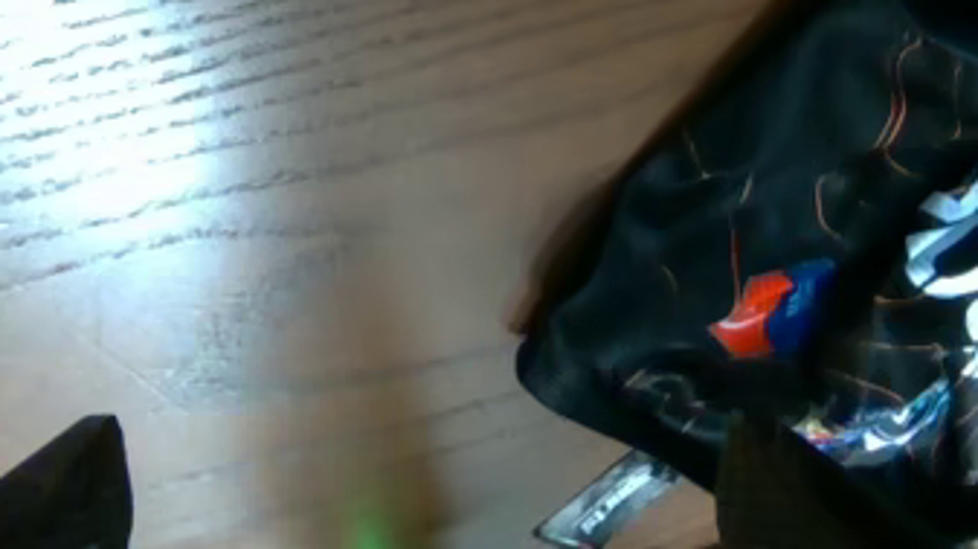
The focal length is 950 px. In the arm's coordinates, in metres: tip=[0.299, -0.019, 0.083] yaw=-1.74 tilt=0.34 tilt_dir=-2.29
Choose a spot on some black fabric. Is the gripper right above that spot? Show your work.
Black fabric: at (970, 65)
Going straight down, the gripper lands at: (267, 43)
Offset right in the image ≈ 0.148 m
Offset up in the image ≈ -0.018 m
Image right, in the arm's axes = (cos(yaw), sin(yaw)) = (cos(-1.74), sin(-1.74)) = (-0.168, -0.986)
Image up, in the arm's axes = (-sin(yaw), cos(yaw)) = (0.986, -0.168)
Move = offset right * image right + offset up * image up = 0.148 * (-0.168, -0.986) + (-0.018) * (0.986, -0.168) = (-0.043, -0.143) m
New position = tip + move = (0.299, -0.019) + (-0.043, -0.143) = (0.256, -0.162) m
Distance to move = sqrt((-0.043)^2 + (-0.143)^2) = 0.149 m
Lined up (within 0.02 m)? 0.149 >= 0.02, so no
